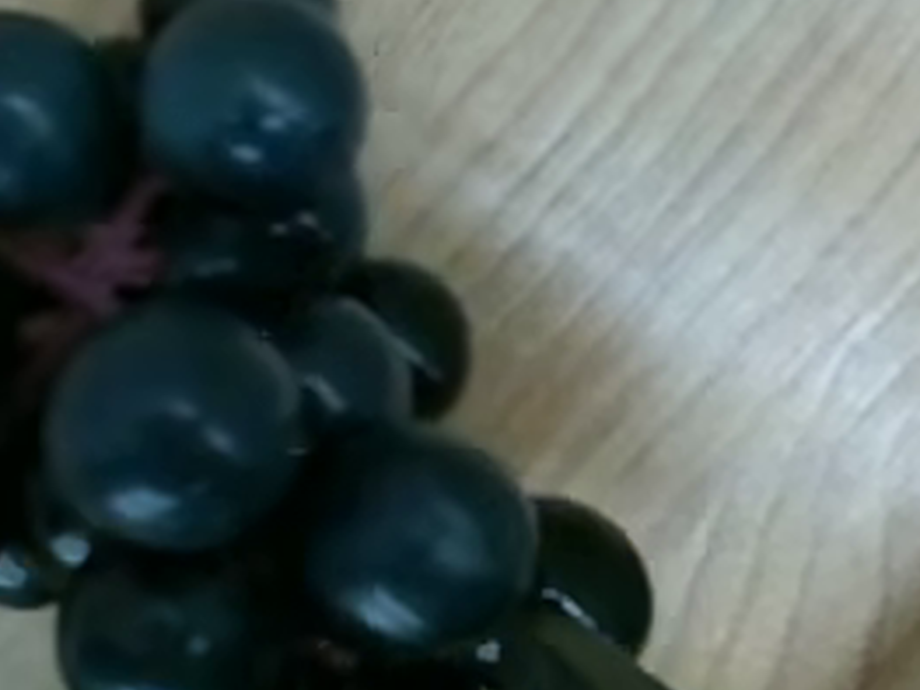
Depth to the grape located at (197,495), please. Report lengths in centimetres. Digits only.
11
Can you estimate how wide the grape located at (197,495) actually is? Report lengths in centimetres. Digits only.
2
